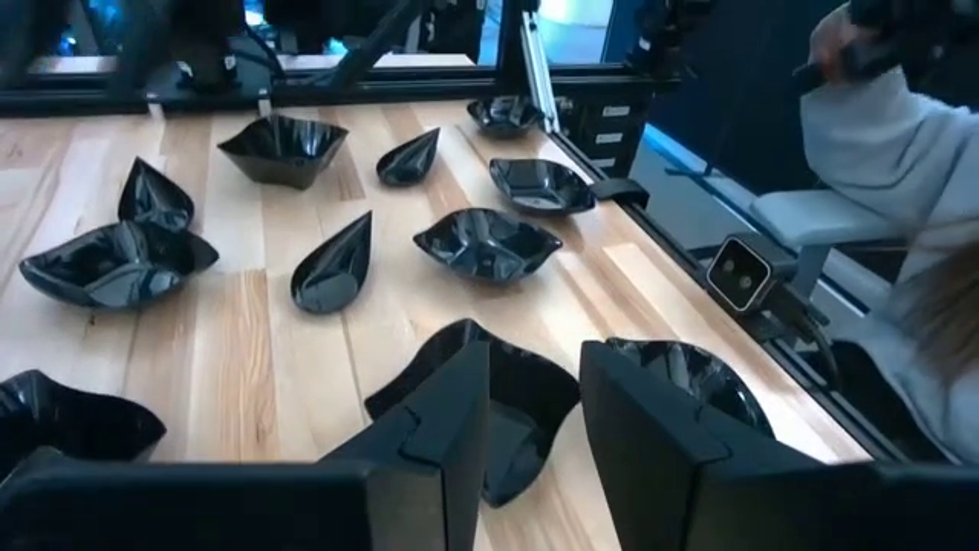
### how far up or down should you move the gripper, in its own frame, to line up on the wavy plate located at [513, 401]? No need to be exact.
4 inches down

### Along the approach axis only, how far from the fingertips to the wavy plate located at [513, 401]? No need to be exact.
6 inches

